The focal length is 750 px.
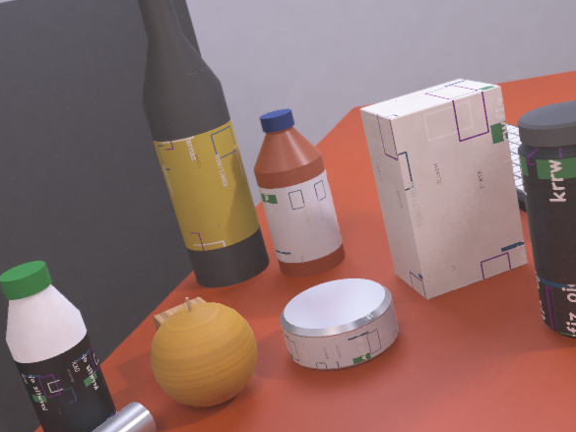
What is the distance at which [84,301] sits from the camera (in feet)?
3.468

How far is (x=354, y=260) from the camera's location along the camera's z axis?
0.713m

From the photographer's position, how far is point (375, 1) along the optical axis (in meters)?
2.790

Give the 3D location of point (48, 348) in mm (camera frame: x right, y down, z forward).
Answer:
(-152, 84, 481)

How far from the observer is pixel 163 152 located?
697mm

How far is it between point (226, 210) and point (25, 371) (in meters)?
0.268

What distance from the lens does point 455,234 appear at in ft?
1.945

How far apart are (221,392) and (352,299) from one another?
0.119m

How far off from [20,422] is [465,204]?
630 mm

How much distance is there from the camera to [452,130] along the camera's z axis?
1.868 ft

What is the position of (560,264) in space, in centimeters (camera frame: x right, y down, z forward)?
(17.4, 3.1, 47.7)

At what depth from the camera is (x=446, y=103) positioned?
0.563 meters

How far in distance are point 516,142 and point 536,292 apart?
352mm

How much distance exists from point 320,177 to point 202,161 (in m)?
0.109

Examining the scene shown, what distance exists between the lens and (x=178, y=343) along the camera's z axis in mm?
502

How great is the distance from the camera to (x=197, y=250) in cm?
72.5

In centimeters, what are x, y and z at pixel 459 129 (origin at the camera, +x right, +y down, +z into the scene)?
(13.0, -6.6, 57.1)
